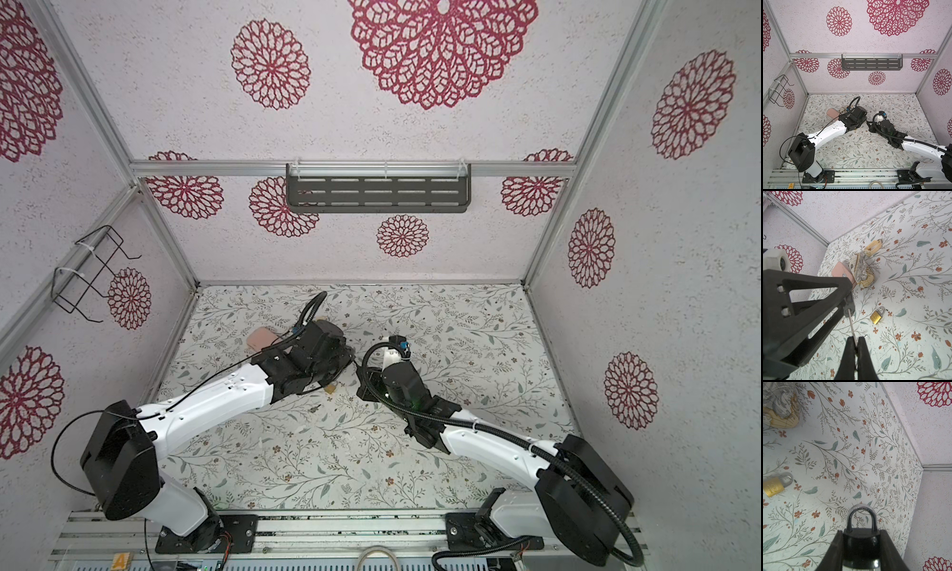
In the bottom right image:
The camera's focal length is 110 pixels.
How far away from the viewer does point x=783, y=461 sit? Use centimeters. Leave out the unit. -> 19.6
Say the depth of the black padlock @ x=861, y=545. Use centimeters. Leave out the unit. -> 8.0
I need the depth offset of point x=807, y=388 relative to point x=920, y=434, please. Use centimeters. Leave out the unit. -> -30.4
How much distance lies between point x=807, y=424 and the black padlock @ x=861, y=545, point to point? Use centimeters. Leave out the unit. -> 22.8
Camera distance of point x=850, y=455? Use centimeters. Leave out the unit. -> 28.9
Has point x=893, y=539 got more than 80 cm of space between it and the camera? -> Nope.
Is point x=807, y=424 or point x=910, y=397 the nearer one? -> point x=807, y=424
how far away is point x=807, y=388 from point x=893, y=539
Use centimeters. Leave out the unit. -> 55.2
